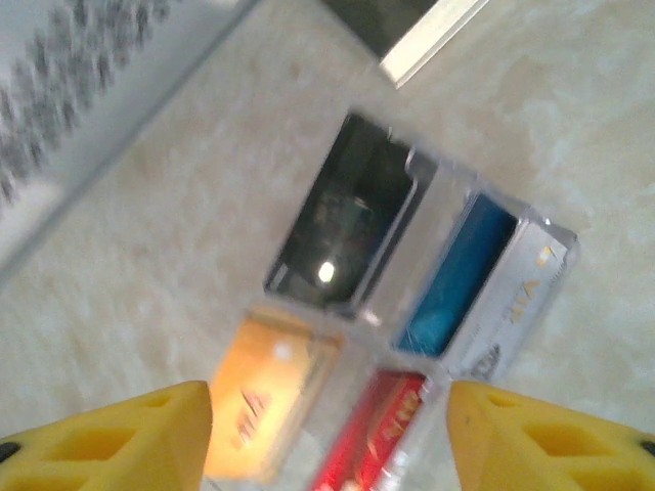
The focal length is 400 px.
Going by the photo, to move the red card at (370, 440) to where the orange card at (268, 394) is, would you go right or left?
left
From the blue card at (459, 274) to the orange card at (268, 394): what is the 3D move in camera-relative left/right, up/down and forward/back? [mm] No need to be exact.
94 left / 60 down / 4 forward
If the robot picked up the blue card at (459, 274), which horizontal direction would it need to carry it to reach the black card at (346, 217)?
left
